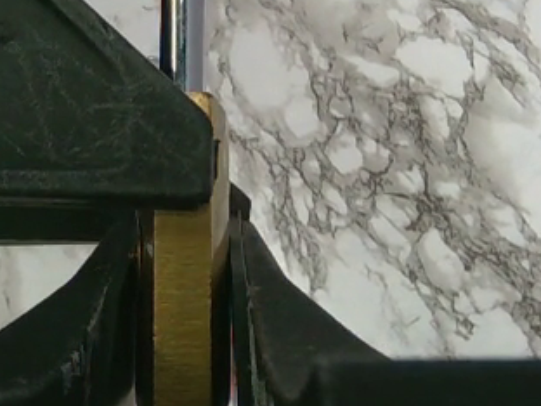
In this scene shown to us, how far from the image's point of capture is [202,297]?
10.1 centimetres

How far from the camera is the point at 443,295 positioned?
0.42 m

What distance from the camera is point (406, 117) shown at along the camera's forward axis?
0.47 meters

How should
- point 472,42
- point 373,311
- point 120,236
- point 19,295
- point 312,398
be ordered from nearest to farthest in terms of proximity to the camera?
point 312,398
point 120,236
point 373,311
point 19,295
point 472,42

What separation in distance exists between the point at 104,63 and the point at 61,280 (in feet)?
1.26

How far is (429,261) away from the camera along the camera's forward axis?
1.417 feet

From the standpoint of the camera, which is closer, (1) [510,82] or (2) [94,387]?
(2) [94,387]

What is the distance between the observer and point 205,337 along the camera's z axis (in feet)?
0.33

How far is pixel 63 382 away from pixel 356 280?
1.198 ft

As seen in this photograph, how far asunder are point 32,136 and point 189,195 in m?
0.02

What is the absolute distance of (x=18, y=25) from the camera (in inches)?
3.63

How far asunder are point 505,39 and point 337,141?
0.471ft

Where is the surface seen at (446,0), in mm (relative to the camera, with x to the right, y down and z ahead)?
(131, -151, 508)

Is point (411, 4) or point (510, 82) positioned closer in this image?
point (510, 82)

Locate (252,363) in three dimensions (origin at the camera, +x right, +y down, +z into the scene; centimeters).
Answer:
(-0.3, 2.1, 9.4)

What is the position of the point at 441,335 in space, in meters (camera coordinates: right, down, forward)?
(0.099, 0.077, 0.414)

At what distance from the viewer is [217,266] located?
0.345 ft

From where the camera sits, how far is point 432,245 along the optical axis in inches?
17.15

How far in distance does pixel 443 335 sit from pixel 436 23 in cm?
22.8

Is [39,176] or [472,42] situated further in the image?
[472,42]

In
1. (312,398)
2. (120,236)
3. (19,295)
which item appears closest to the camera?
(312,398)

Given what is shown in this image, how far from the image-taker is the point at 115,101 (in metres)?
0.09

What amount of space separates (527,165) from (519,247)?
0.185 feet
